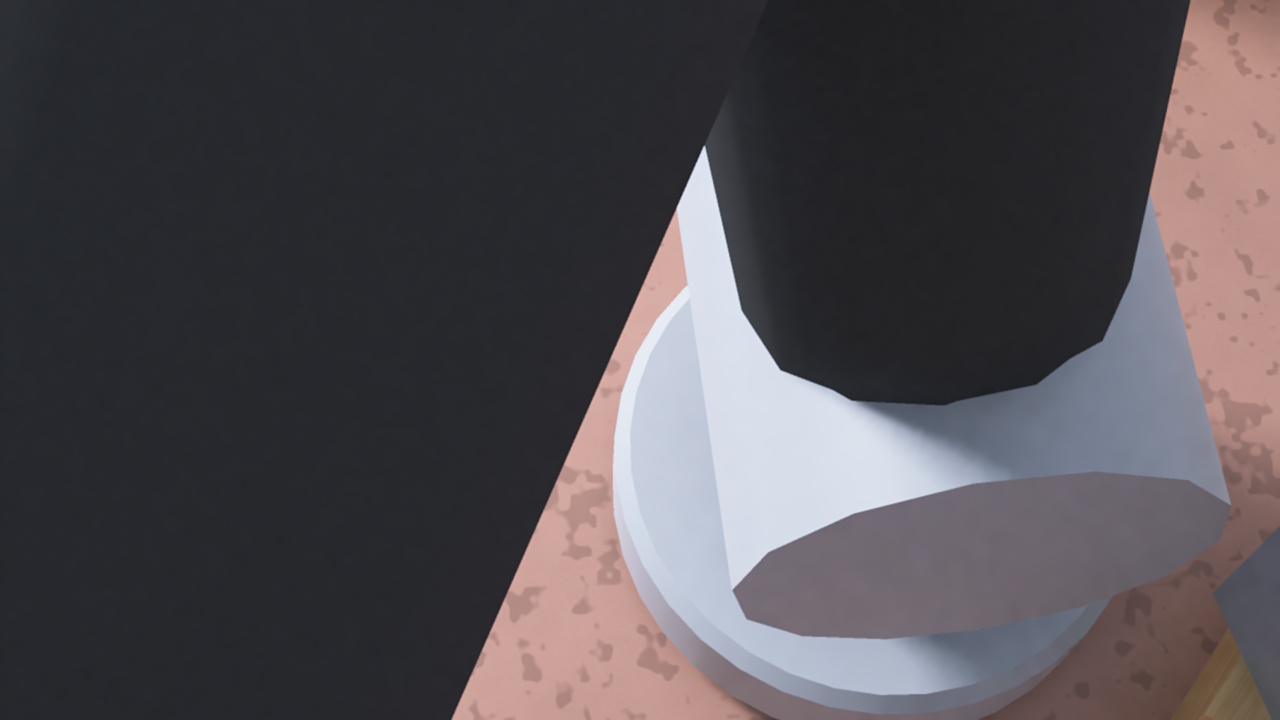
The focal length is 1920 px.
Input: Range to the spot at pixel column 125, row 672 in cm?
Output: 16.2 cm
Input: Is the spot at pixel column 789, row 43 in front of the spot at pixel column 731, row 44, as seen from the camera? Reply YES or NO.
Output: NO
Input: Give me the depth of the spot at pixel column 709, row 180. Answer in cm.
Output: 43.4 cm
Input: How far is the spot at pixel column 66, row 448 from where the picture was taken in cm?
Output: 15.2 cm
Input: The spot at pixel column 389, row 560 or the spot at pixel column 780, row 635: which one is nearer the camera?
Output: The spot at pixel column 389, row 560
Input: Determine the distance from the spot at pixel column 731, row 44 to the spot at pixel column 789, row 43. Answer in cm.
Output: 11.2 cm
